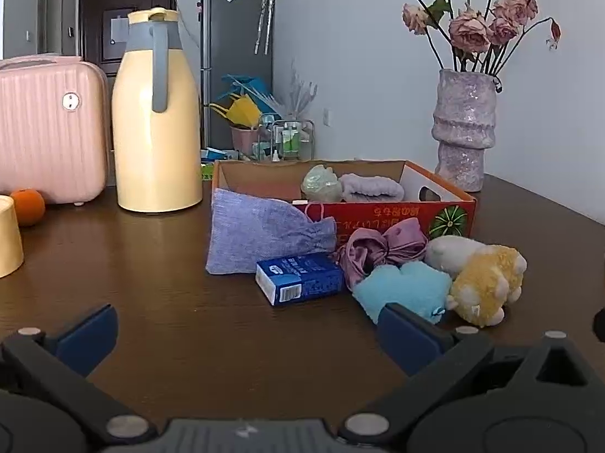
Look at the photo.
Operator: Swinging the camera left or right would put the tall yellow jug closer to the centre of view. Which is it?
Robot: Left
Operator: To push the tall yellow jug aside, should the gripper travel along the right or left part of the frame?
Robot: Left
